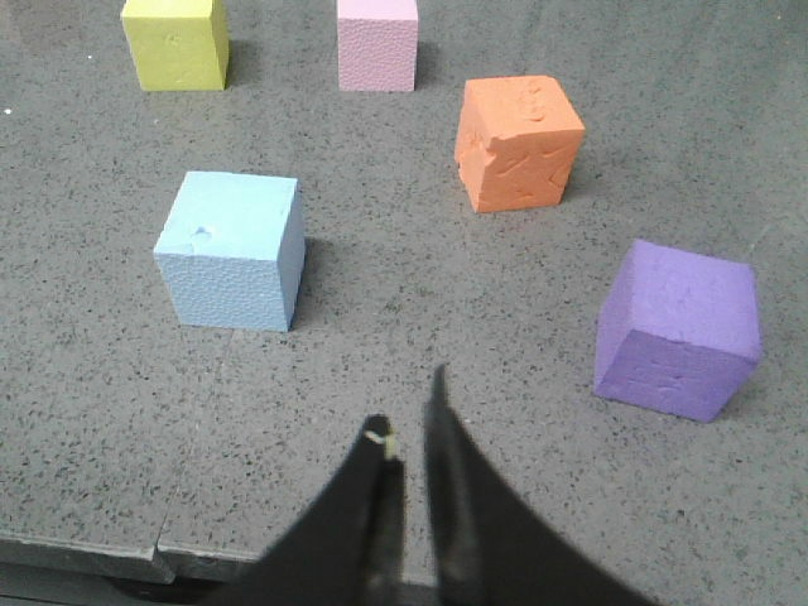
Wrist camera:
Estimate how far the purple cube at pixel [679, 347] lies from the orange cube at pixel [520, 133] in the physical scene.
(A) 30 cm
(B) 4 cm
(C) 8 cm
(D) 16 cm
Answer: (D) 16 cm
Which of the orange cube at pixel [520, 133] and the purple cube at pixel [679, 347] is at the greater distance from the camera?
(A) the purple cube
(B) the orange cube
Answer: (B) the orange cube
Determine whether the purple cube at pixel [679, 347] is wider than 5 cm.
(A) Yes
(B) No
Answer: (A) Yes
